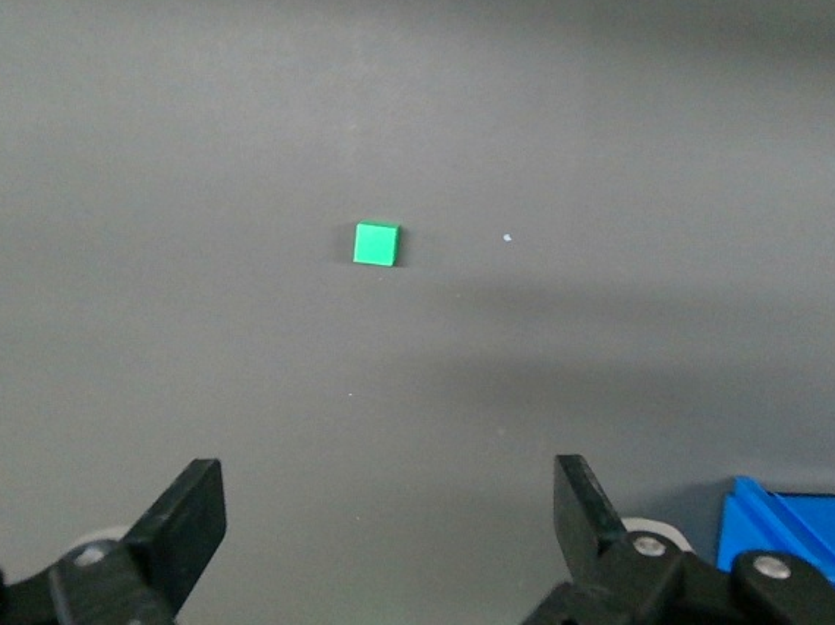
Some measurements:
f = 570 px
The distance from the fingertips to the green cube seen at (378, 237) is 37.1 cm.
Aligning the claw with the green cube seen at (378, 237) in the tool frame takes 3.4 cm left and 6.9 cm up.
